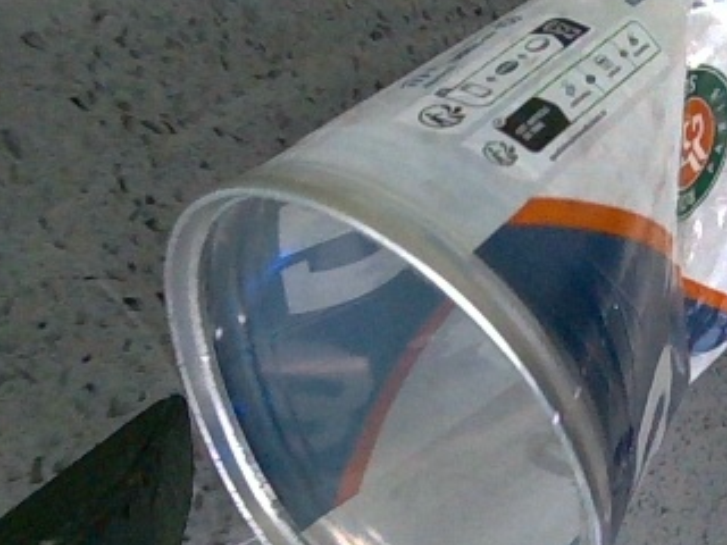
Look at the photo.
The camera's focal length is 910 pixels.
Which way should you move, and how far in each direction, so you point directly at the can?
Left by 0 millimeters and up by 21 millimeters
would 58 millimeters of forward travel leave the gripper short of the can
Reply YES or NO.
NO
